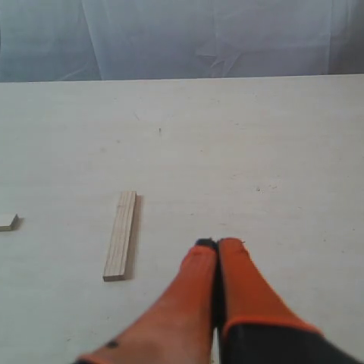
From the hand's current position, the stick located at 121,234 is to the left.
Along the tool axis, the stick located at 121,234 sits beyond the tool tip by 21.0 centimetres.
